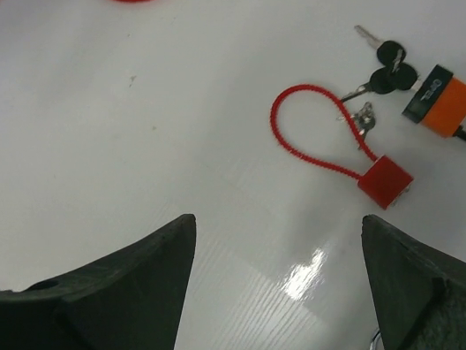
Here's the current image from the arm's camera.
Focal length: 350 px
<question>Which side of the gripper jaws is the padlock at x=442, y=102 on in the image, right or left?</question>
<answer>right</answer>
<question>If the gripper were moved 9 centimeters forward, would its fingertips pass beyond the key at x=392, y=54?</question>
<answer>no</answer>
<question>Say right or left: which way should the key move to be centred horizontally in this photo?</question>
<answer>left</answer>
